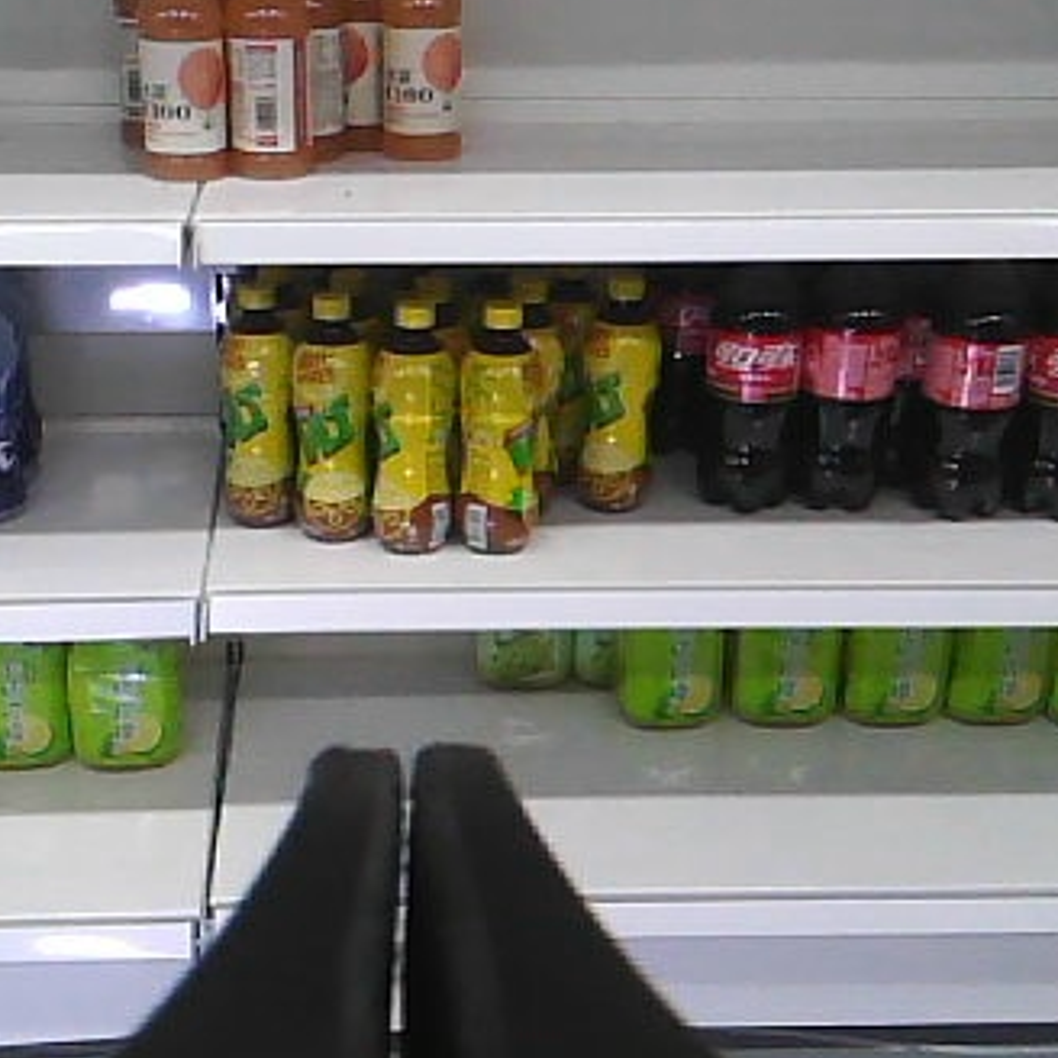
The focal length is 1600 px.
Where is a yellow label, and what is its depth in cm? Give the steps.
Position in the image: (620, 356)
Endpoints: (618, 473), (623, 328)
Span in the image = sqrt((623 - 618)^2 + (473 - 328)^2) = 145 px
Actual span: about 12.9 cm
Distance = focal length * actual span / span in the image = 1600 * 12.9 / 145 = 142.3 cm
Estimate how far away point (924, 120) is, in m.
1.446
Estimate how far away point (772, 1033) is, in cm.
138.1
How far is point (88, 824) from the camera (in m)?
1.402
